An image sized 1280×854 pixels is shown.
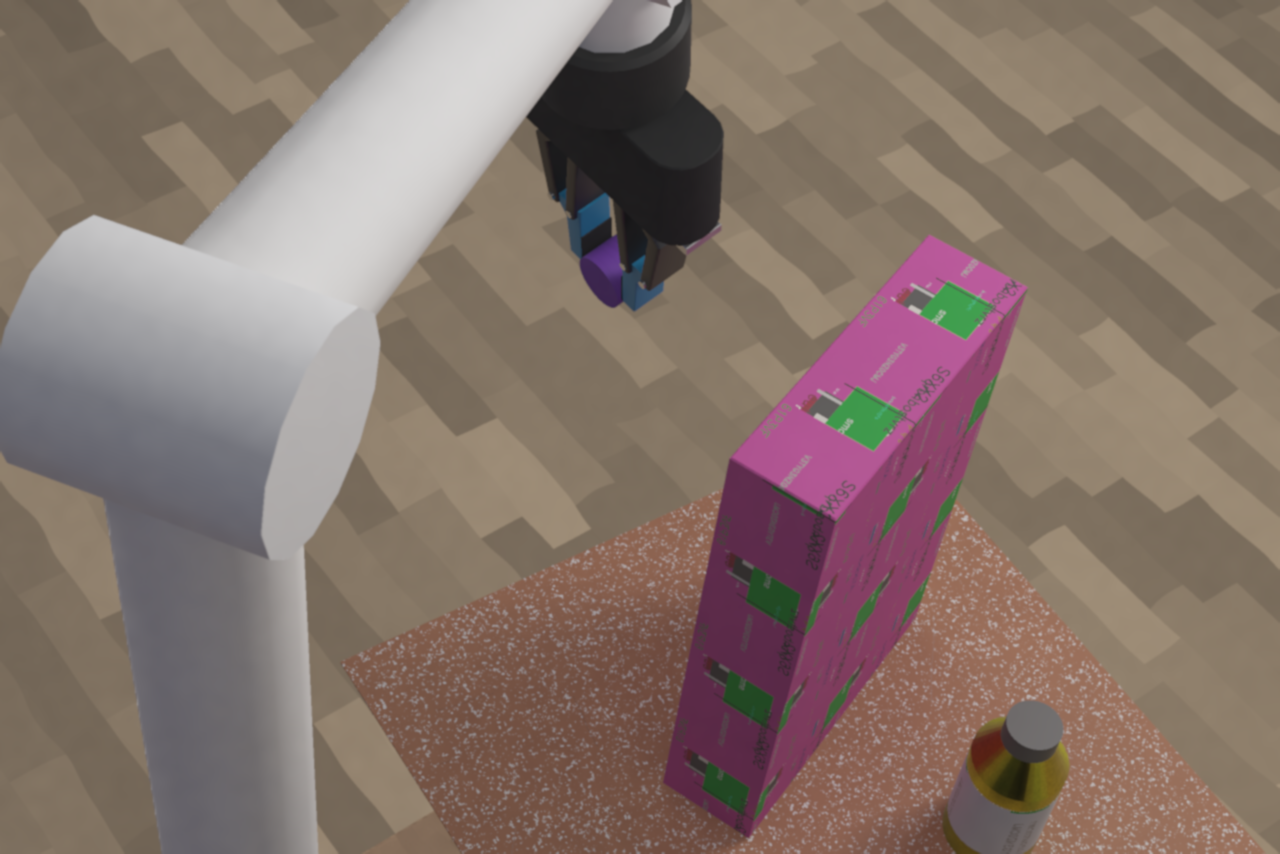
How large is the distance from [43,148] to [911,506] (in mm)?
1543

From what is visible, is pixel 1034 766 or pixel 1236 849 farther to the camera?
pixel 1236 849

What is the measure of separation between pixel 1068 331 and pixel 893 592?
123.0 cm

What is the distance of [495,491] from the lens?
2.131 m

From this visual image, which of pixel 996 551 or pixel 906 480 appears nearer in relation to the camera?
pixel 906 480

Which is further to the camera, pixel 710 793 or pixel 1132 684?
pixel 1132 684

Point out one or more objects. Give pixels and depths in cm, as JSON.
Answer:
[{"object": "bottle", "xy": [1008, 783], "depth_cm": 112.4}]

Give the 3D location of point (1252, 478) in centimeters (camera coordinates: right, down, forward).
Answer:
(63.4, 5.3, 223.8)

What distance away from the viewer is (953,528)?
133.3 centimetres

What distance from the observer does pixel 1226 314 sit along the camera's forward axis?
2388mm

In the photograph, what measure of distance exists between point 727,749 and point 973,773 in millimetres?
130

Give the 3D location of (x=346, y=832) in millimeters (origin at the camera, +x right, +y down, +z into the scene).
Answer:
(-255, 352, 1876)

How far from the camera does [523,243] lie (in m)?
2.353

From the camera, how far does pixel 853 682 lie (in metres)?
1.214

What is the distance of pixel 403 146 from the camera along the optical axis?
2.247 ft

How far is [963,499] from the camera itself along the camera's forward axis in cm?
218.3

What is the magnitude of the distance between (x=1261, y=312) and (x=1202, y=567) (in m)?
0.380

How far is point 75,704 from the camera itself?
1.931 meters
